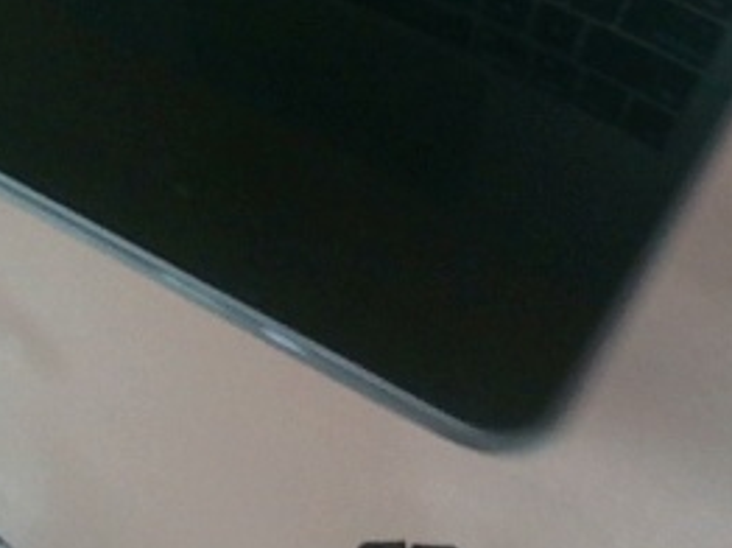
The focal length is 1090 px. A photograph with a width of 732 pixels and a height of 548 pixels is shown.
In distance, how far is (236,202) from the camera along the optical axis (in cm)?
14.2

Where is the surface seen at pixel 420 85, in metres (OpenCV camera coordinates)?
(0.008, -0.029, 0.163)

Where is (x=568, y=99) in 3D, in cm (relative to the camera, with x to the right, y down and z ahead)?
(3.2, -2.7, 16.5)

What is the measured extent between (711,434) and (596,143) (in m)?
0.250

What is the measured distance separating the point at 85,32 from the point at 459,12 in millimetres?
59

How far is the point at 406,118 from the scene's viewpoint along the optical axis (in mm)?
157

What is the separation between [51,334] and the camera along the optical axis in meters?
0.557

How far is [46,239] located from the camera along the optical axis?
0.515 m

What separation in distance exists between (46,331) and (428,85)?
0.432m

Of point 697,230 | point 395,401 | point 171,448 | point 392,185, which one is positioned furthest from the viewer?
point 171,448

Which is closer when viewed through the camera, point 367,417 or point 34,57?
point 34,57

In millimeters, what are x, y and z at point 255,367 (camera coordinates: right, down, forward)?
(-48, 41, 489)

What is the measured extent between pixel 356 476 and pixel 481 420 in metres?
0.383

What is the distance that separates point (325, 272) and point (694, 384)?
26.6 cm

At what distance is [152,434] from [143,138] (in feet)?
1.411

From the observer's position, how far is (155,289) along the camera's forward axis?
495 mm

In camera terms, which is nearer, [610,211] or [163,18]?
[610,211]

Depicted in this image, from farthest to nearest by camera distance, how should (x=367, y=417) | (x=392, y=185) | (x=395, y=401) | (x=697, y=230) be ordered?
(x=367, y=417), (x=697, y=230), (x=392, y=185), (x=395, y=401)

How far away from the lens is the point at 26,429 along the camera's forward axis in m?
0.621

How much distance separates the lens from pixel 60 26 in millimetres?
165

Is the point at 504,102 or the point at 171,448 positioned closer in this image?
the point at 504,102

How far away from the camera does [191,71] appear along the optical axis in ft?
0.526

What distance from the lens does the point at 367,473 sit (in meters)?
0.491
